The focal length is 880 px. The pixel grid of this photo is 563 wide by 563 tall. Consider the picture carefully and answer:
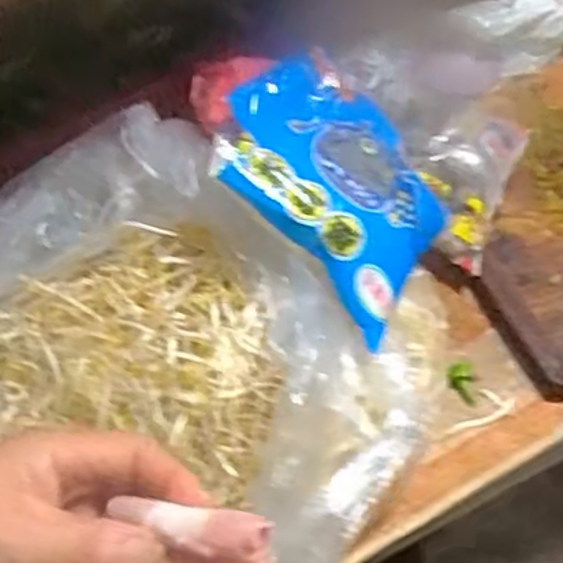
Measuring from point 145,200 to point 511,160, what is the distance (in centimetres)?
33.0

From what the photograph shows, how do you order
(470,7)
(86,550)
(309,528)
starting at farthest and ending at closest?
(470,7)
(309,528)
(86,550)

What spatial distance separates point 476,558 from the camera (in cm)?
112.0

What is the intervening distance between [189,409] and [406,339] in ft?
0.575

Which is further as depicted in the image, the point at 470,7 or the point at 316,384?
the point at 470,7

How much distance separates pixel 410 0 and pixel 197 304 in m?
0.420

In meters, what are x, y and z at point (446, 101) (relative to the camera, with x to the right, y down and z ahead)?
(0.148, -0.162, 0.781)

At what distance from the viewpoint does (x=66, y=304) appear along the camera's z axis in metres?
0.725

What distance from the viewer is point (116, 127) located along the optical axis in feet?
2.416

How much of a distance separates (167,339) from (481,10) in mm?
480

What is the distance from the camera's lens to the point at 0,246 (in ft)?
2.421

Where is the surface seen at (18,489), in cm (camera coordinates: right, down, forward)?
(-11.4, 9.1, 39.7)

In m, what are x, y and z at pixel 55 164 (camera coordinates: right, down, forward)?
(-0.183, -0.095, 0.739)

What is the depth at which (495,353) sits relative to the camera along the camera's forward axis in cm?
74.6

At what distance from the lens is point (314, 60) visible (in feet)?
2.354

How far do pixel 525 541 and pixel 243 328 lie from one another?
64.9cm

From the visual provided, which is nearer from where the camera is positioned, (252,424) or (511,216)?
(252,424)

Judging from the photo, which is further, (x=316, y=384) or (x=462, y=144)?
(x=462, y=144)

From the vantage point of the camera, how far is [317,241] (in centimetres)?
63.8

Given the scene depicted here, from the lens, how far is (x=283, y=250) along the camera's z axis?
0.674 m

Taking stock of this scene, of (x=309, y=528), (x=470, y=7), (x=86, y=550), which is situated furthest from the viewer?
(x=470, y=7)

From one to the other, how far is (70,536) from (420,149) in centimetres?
47.7

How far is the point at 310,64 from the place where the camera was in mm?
711
